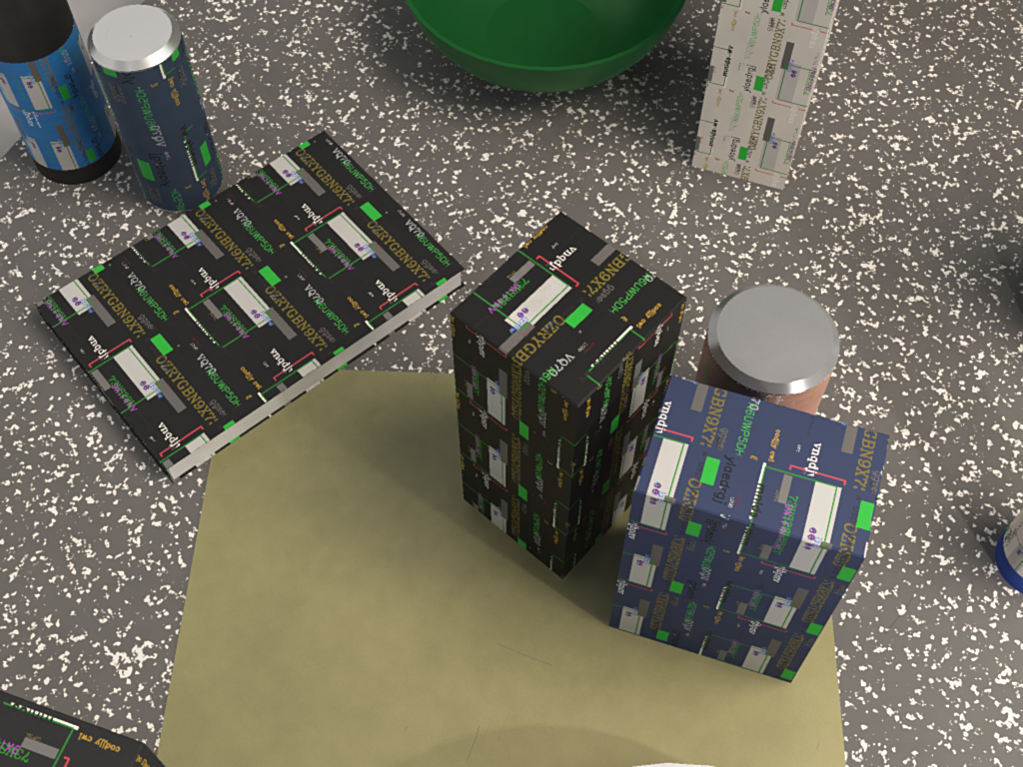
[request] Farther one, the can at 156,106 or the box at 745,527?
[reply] the can
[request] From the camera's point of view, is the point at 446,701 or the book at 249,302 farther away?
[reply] the book at 249,302
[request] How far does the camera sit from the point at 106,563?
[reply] roughly 27.8 inches
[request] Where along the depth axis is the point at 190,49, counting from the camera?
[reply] roughly 35.8 inches
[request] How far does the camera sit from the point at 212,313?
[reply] roughly 30.4 inches
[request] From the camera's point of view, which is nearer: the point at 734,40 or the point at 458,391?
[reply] the point at 458,391
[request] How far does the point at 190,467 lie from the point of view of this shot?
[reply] roughly 29.0 inches
